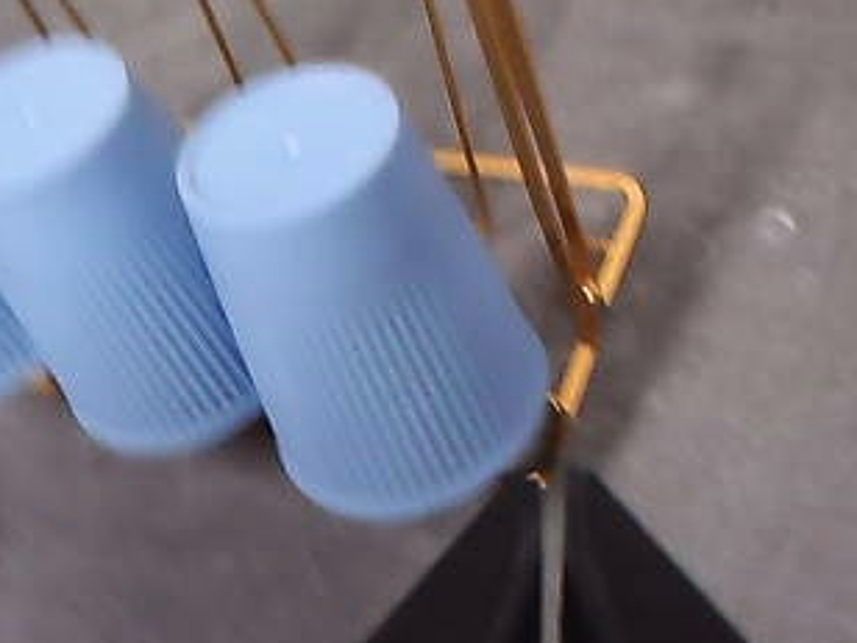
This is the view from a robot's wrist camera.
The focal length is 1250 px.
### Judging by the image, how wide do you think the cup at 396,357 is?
About 6.4 centimeters across.

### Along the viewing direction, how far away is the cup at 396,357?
About 30.4 centimeters from the camera.

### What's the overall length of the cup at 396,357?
Estimated 11.9 centimeters.

